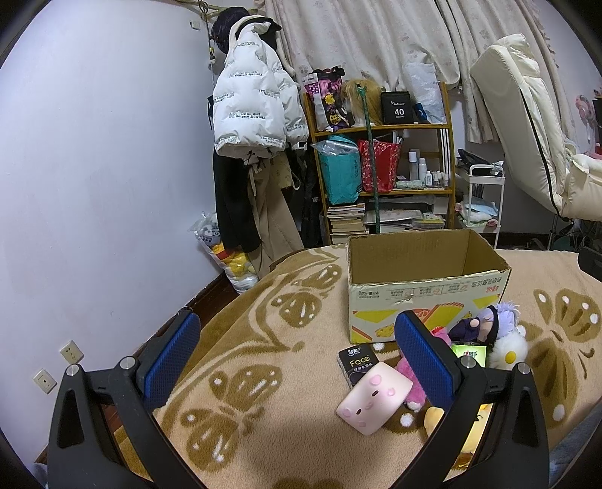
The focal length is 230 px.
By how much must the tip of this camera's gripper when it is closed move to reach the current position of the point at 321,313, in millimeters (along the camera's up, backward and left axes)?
(-88, -277, -42)

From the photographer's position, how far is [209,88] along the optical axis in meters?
1.122

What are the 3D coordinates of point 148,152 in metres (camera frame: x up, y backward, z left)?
(0.436, -0.865, 0.703)

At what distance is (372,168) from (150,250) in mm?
1085

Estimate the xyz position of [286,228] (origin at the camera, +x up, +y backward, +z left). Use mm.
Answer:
(85, -1187, 56)

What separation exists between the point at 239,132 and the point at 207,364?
2.293ft

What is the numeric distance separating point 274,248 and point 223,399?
38.80 inches

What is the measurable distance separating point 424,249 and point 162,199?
1.079m

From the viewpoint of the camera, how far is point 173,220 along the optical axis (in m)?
1.024

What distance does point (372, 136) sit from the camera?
994 mm

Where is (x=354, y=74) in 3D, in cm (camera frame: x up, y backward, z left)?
(94.2, -99.5, -31.4)

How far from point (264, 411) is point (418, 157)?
123.6 centimetres

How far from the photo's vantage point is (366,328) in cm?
29.4

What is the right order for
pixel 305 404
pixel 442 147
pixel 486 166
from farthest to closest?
1. pixel 442 147
2. pixel 486 166
3. pixel 305 404

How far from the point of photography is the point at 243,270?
1184 mm

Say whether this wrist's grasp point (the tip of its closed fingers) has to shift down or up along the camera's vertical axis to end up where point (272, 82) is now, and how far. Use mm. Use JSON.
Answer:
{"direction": "up", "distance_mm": 703}

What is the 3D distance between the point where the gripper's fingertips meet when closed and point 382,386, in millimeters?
146

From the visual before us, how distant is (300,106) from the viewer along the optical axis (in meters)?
0.914

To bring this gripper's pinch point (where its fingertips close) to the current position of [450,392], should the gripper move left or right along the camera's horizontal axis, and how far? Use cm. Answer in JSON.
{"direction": "right", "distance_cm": 5.0}

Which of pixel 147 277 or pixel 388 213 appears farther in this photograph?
pixel 388 213

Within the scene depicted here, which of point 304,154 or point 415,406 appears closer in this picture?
point 415,406

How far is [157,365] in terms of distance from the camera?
6.2cm

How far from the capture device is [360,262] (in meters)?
0.406

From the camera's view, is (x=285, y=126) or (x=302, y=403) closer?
(x=302, y=403)

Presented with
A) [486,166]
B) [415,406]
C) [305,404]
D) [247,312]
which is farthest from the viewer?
[486,166]

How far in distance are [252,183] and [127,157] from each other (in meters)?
0.617

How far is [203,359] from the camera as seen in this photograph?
1.177 ft
